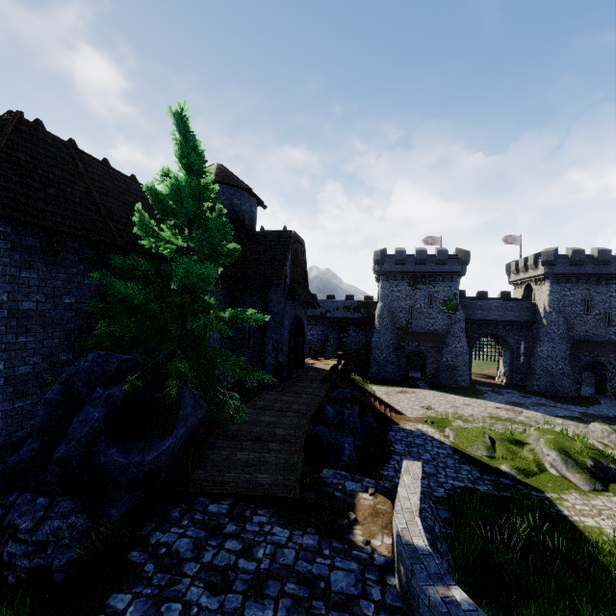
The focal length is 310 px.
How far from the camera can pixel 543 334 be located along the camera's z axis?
37594 mm

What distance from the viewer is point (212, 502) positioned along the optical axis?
6621mm

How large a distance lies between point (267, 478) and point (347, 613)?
3.61 meters

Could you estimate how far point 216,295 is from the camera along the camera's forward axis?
1522 cm

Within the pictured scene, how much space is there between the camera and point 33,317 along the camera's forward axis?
24.0 feet

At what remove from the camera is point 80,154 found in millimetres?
9812

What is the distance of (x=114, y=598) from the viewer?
454 cm

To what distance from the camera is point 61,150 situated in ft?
29.7

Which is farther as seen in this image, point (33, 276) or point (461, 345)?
point (461, 345)

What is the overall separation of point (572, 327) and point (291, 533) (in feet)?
145

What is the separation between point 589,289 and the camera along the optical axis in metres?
36.3

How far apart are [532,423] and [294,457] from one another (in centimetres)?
2445

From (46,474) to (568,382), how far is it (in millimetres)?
46498

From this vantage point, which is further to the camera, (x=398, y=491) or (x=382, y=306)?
(x=382, y=306)

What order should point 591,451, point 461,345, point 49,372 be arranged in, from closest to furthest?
point 49,372 → point 591,451 → point 461,345

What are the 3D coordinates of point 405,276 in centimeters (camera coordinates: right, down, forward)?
(1289, -413, 4062)

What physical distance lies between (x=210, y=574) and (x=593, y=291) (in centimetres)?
4760

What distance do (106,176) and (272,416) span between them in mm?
10394

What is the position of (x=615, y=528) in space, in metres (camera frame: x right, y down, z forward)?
(9.13, 6.56, 9.14)

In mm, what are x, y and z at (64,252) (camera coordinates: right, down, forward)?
(-6331, -1436, 7992)

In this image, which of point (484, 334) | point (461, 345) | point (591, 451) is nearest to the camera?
point (591, 451)

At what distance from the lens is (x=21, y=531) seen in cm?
533

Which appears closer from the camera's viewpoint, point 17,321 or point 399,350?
point 17,321
